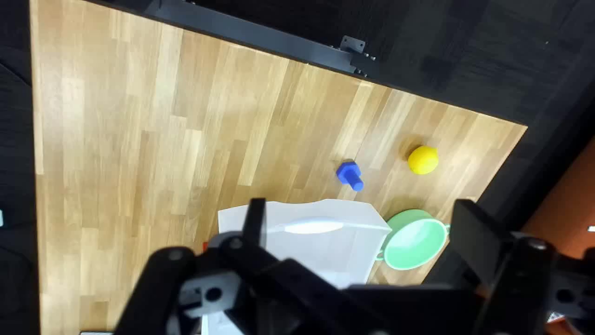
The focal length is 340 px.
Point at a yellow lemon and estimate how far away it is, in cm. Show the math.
Pixel: (422, 159)
Endpoints: (423, 145), (423, 174)
Span in the image = 174 - 145 = 29 px
Actual span ≈ 5.7 cm
Distance from the camera = focal length × actual span / span in the image = 340 × 5.7 / 29 = 66.8 cm
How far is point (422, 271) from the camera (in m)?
0.956
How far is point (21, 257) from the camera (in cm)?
152.4
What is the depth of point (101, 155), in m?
0.551
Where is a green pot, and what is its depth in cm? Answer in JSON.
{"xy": [416, 238], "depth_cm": 85.3}
